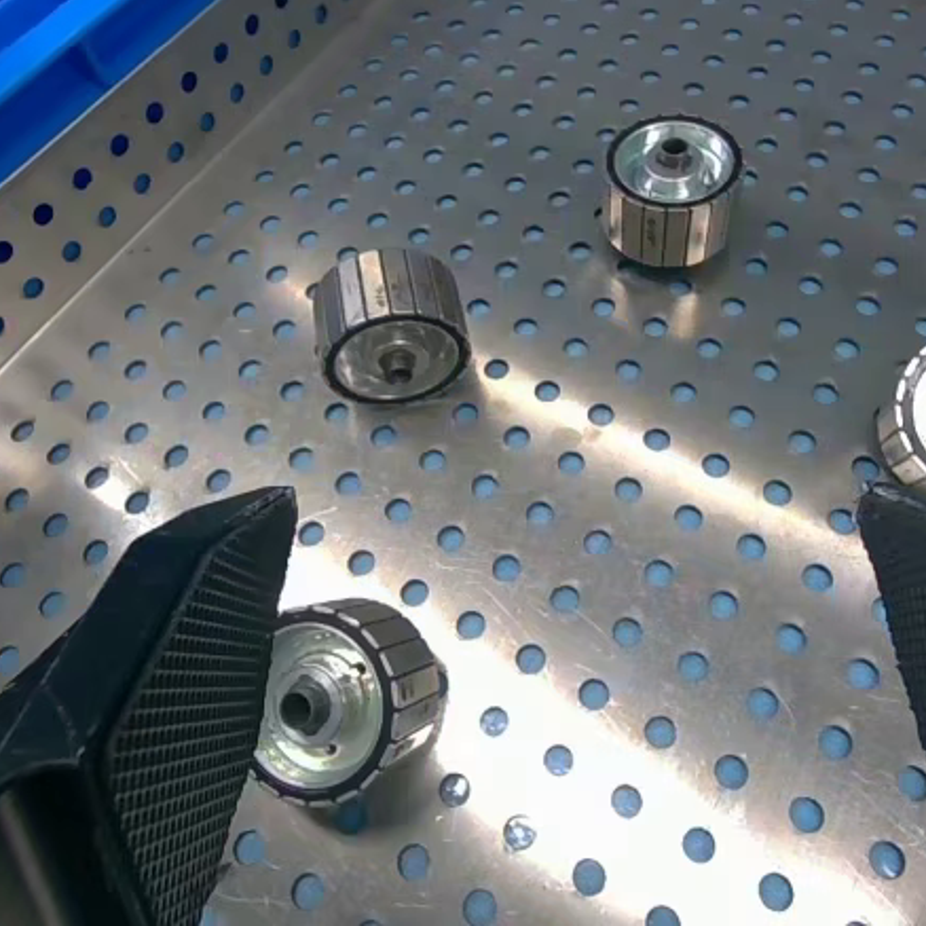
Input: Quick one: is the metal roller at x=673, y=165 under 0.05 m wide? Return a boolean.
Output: true
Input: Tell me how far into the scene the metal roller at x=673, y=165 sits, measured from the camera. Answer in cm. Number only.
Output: 22.6
